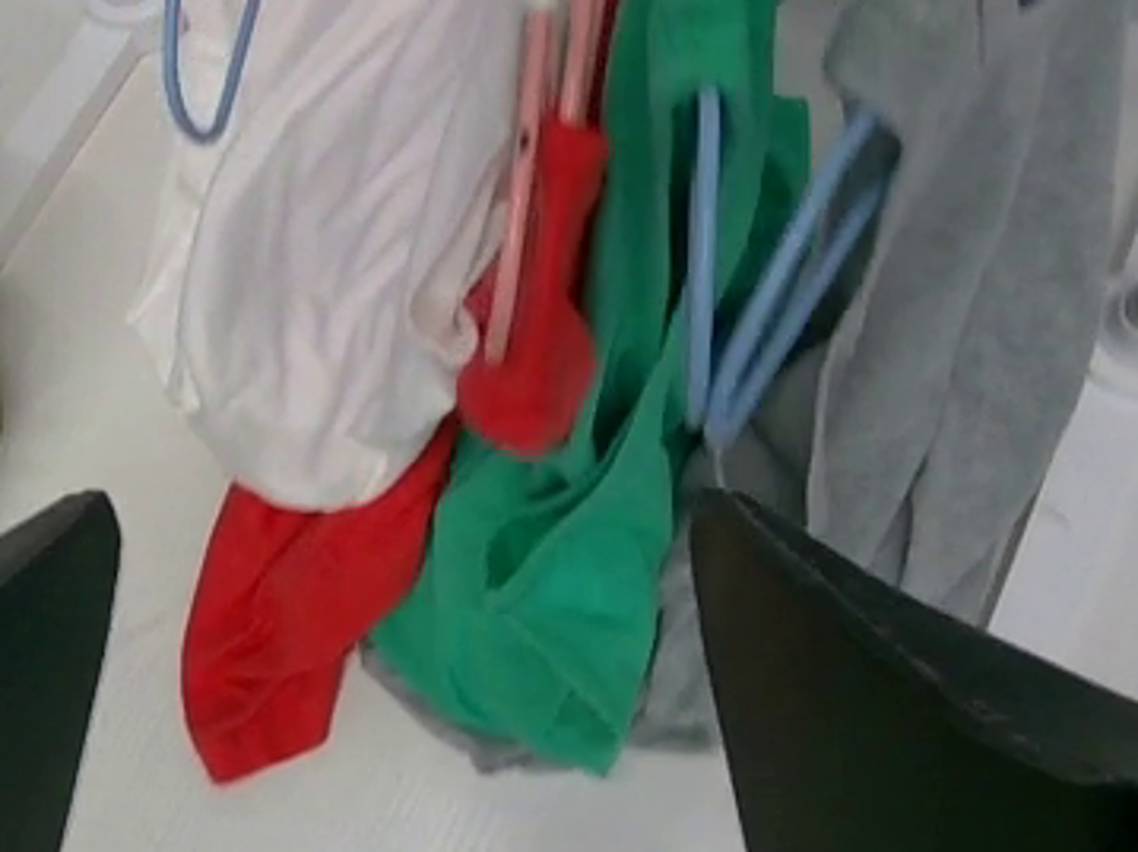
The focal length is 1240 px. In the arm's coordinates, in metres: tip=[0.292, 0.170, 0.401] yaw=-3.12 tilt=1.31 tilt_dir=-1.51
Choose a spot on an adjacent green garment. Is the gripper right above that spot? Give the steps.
Adjacent green garment: pixel (521, 631)
Spot straight below the gripper: (541, 810)
Error right in the image ≈ -0.002 m
Error up in the image ≈ 0.058 m
Image right, in the arm's axes = (cos(yaw), sin(yaw)) = (cos(-3.12), sin(-3.12)) = (-1.000, -0.022)
Image up, in the arm's axes = (-sin(yaw), cos(yaw)) = (0.022, -1.000)
Move = error right · image right + error up · image up = -0.002 · (-1.000, -0.022) + 0.058 · (0.022, -1.000) = (0.003, -0.058) m
Target = tip + move = (0.292, 0.170) + (0.003, -0.058) = (0.295, 0.112) m
Distance to move = √(0.003² + (-0.058)²) = 0.058 m
Lined up (within 0.02 m)? 0.058 ≥ 0.02, so no
